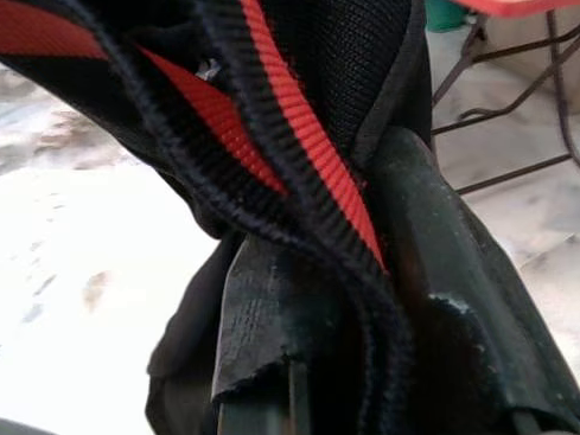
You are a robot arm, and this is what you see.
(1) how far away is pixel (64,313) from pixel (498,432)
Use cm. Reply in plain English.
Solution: The distance separating pixel (498,432) and pixel (64,313) is roughly 110.8 cm.
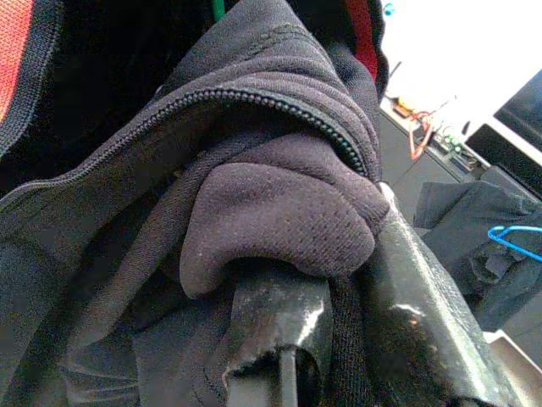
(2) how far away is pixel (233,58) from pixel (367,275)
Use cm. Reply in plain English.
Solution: The distance separating pixel (367,275) and pixel (233,58) is roughly 6.7 cm.
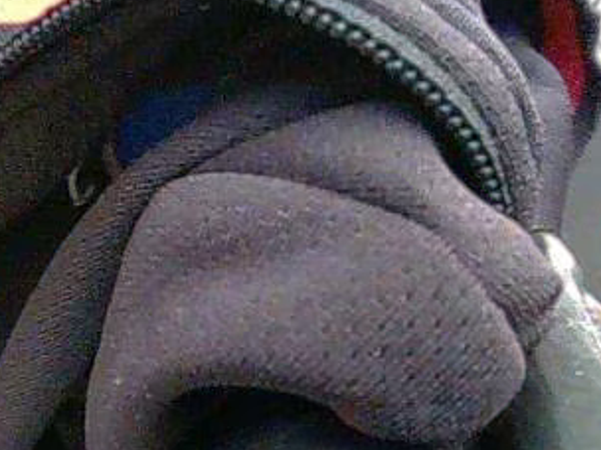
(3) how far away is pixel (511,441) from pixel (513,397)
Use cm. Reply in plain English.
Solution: The distance separating pixel (513,397) and pixel (511,441) is roughly 0.3 cm.
